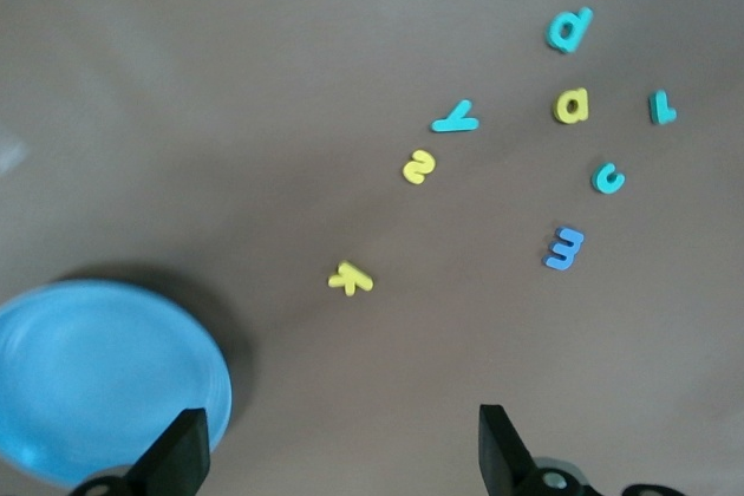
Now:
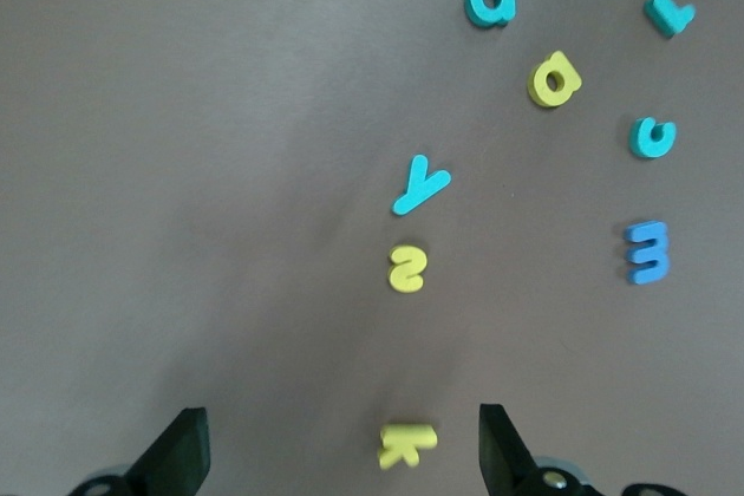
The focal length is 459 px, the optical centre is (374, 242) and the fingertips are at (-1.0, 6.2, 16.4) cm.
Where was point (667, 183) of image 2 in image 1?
[600, 212]
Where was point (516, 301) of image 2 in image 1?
[469, 230]
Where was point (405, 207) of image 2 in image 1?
[439, 127]
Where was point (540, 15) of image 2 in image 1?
[587, 61]
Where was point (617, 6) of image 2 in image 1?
[635, 84]
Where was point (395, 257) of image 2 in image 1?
[415, 155]
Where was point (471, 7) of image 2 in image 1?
[550, 29]
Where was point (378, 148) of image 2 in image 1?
[445, 81]
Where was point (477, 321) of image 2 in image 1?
[439, 227]
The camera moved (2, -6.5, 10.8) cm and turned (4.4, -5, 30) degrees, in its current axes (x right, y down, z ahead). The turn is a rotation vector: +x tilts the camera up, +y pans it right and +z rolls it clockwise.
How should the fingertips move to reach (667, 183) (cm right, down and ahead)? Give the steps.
Same point in image 1: (600, 212)
Lens distortion: small
Without the rotation = (600, 212) rotated by (-4.4, 5, -30) degrees = (609, 122)
Disparity in y = 122 - 183 = -61 px
Pixels from centre = 122 - 242 = -120 px
Depth = (focal length * move down - pixels from centre * move ahead) / disparity = (459 * (-6.5) - (-120) * 10.8) / (-61) = (-2983.5 - (-1296)) / (-61) = -1687.5 / (-61) = 27.7 cm
Right of the camera ≈ 17.9 cm
Down from the camera ≈ -3.6 cm
From the fingertips = (right, down, depth) - fingertips = (17.9, -3.6, 27.7) - (-1.0, 6.2, 16.4) = (18.9, -9.8, 11.3) cm
Would the fingertips close on that exact spot? no
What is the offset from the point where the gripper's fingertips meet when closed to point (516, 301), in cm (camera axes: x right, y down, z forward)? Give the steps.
Same point in image 1: (469, 230)
Lens distortion: small
Without the rotation = (469, 230) rotated by (-4.4, 5, -30) degrees = (499, 207)
Disparity in y = 207 - 301 = -94 px
Pixels from centre = 207 - 242 = -35 px
Depth = (focal length * move down - pixels from centre * move ahead) / disparity = (459 * (-6.5) - (-35) * 10.8) / (-94) = (-2983.5 - (-378)) / (-94) = -2605.5 / (-94) = 27.7 cm
Right of the camera = (x - centre x) * depth / focal length = (516 - 374) * 27.7 / 459 = 8.6 cm
Down from the camera = (y - centre y) * depth / focal length = (301 - 242) * 27.7 / 459 = 3.6 cm
From the fingertips = (right, down, depth) - fingertips = (8.6, 3.6, 27.7) - (-1.0, 6.2, 16.4) = (9.6, -2.6, 11.3) cm
Would the fingertips close on that exact spot? no
